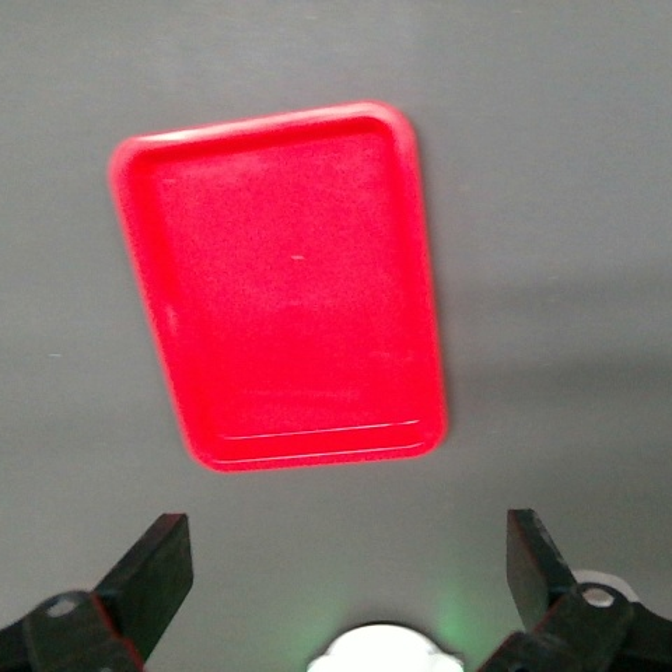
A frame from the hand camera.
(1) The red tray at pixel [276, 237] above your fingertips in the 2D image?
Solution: yes
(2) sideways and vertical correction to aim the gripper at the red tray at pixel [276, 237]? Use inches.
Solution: left: 3.6, up: 5.1
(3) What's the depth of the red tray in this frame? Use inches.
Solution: 20.0
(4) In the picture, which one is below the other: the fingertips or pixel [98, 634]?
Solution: pixel [98, 634]
